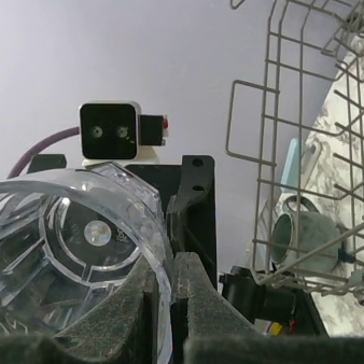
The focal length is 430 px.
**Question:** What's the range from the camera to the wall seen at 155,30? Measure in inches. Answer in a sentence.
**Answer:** In camera coordinates, the wall seen at 155,30 has a depth of 30.2 in.

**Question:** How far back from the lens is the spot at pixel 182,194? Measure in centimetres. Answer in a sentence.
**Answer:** The distance from the camera to the spot at pixel 182,194 is 23.7 cm.

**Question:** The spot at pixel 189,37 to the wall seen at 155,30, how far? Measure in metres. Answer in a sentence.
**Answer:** The segment joining the spot at pixel 189,37 and the wall seen at 155,30 has a length of 0.062 m.

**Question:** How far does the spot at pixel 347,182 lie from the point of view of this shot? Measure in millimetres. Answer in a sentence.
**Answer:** The spot at pixel 347,182 appears at a camera distance of 646 mm.

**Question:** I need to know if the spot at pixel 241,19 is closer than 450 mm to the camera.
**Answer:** no

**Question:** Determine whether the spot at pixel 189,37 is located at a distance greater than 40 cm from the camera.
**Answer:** yes

